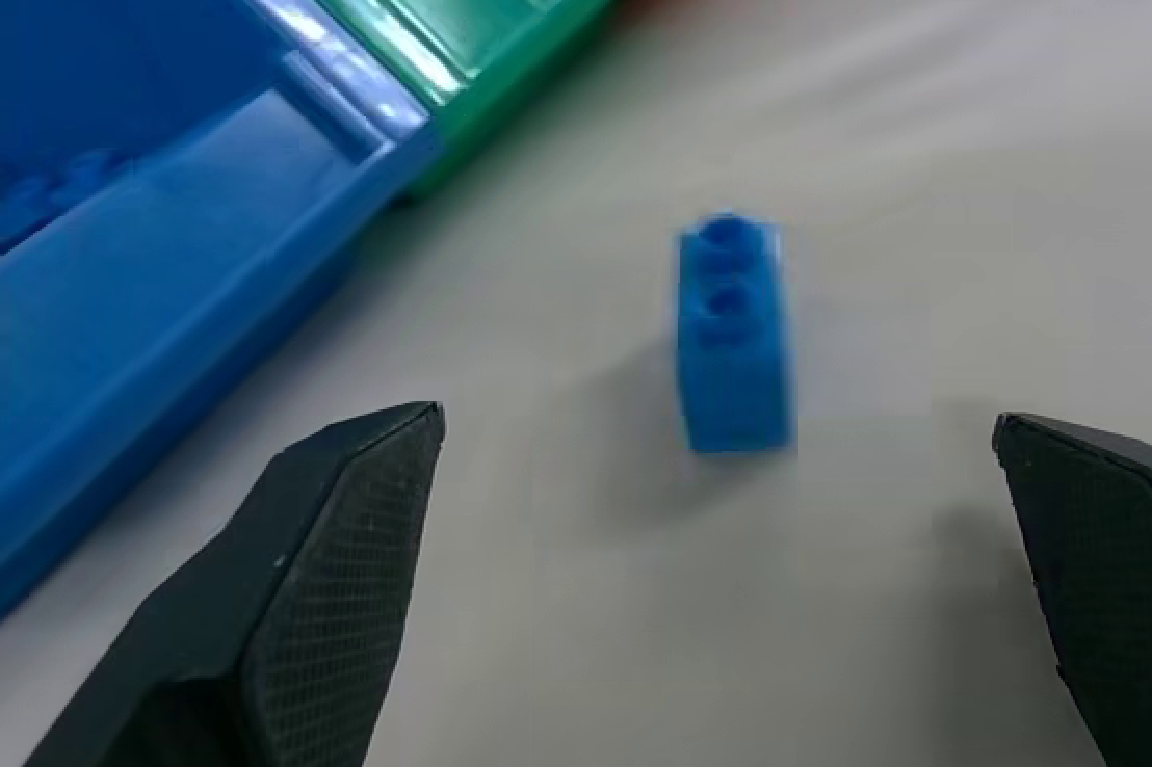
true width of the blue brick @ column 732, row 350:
1.4 cm.
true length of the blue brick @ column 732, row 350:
3.6 cm.
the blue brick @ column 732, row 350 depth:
11.1 cm.
